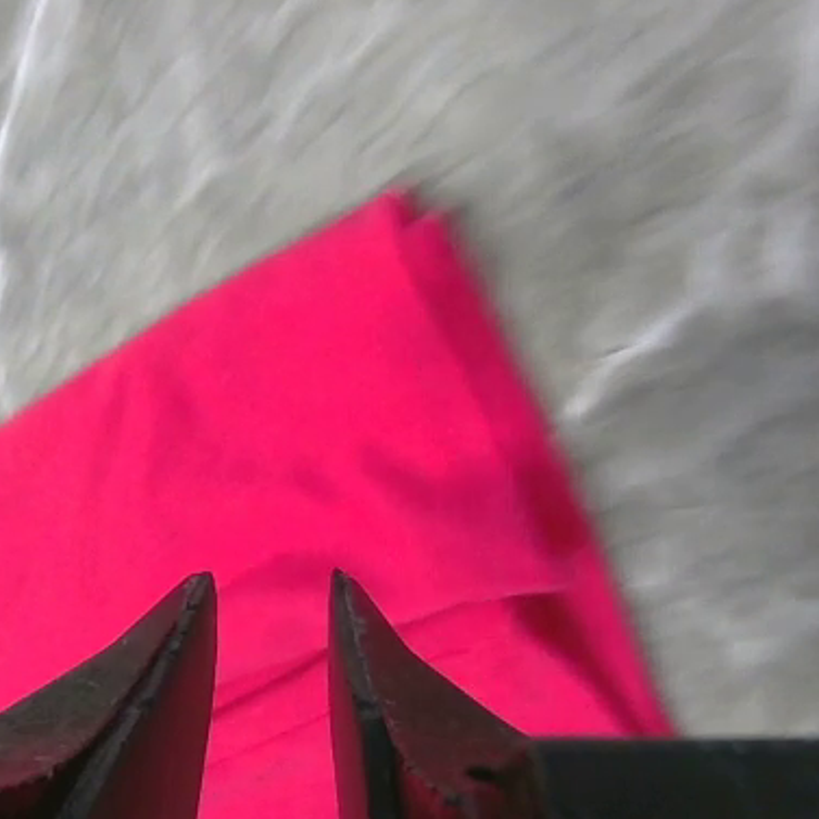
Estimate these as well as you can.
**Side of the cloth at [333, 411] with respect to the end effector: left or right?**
Right

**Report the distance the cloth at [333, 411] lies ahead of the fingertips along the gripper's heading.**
8.0 centimetres

